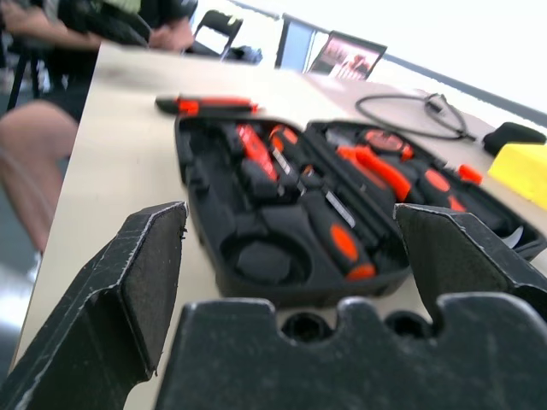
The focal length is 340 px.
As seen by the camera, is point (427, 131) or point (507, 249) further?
point (427, 131)

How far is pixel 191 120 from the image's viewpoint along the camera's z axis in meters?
0.348

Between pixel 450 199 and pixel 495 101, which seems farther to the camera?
pixel 495 101

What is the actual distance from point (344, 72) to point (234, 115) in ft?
2.630

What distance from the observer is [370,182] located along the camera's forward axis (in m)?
0.309

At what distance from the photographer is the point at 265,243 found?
22.9cm

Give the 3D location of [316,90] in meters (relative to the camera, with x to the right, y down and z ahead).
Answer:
(0.095, -0.229, 0.681)

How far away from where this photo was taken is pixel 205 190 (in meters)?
0.245

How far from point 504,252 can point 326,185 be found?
0.798ft

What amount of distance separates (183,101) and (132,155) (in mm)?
126

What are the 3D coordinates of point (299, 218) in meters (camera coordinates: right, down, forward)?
(0.022, 0.011, 0.251)

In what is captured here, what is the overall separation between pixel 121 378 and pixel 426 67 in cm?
108.6

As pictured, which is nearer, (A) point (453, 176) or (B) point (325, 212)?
(B) point (325, 212)

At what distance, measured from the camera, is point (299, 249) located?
8.88 inches

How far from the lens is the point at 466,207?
0.322 m

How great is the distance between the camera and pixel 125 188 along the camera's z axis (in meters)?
0.274

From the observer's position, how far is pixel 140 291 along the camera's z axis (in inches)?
2.54

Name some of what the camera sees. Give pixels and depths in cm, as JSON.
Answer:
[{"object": "case", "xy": [255, 257], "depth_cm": 21.6}]
